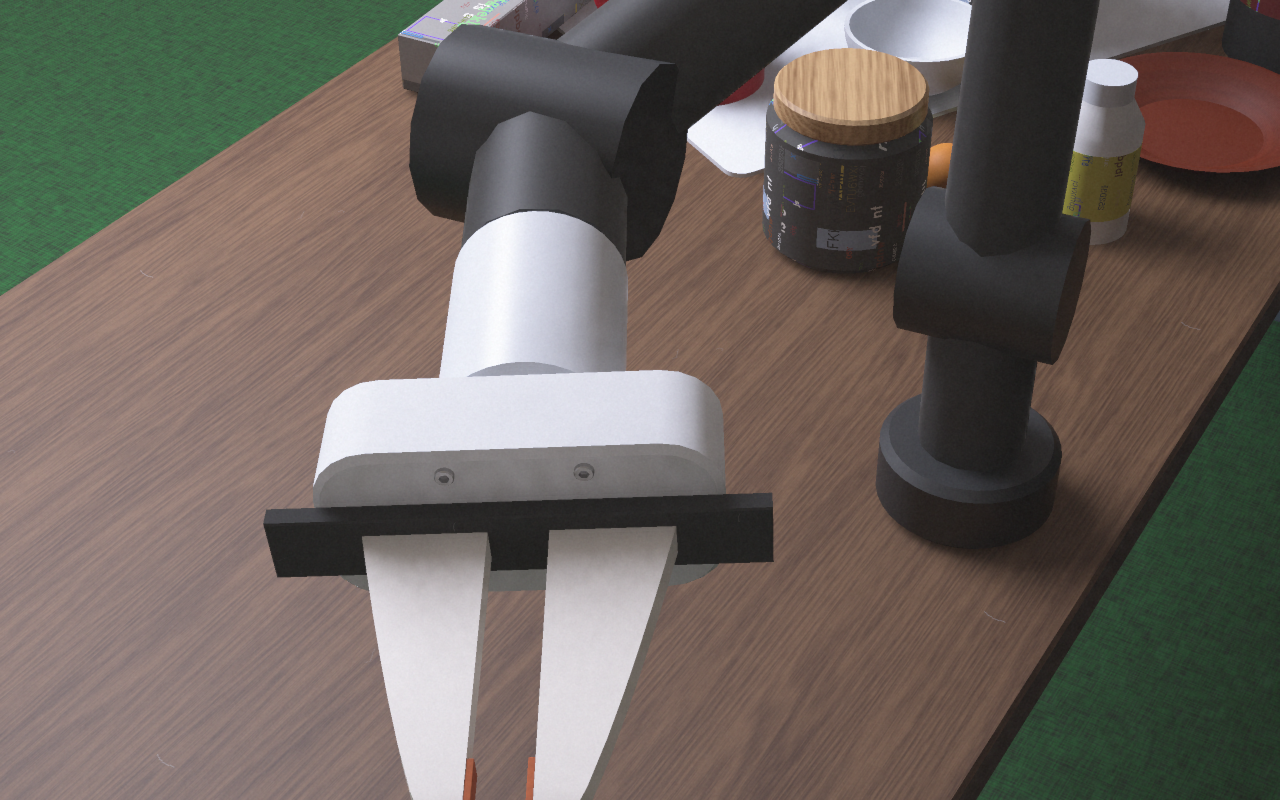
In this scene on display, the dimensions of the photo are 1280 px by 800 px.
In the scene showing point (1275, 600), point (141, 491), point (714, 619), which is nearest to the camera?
point (714, 619)

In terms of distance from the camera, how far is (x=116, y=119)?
2.691m

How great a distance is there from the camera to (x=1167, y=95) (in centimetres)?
116.4

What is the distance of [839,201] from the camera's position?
99.1 centimetres

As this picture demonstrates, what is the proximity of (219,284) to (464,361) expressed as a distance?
0.568 metres

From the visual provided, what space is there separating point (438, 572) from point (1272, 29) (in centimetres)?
88.8

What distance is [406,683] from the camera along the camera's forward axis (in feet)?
1.405

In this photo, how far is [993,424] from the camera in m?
0.827

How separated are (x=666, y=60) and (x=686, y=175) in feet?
1.700

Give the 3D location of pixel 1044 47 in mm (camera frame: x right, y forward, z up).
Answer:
(156, 726, 136)

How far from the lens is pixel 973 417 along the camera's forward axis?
0.825 m

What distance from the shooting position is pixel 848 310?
1000 mm

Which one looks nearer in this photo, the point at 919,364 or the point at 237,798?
the point at 237,798

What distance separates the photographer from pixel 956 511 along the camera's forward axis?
0.837 metres

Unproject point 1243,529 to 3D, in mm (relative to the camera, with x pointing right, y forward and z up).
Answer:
(639, 1996, -137)

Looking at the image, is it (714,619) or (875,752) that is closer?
(875,752)

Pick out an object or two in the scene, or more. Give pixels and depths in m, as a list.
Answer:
- bottle (1106, 150): 1.008 m
- plate (1207, 113): 1.150 m

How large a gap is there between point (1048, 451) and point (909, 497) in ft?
0.220
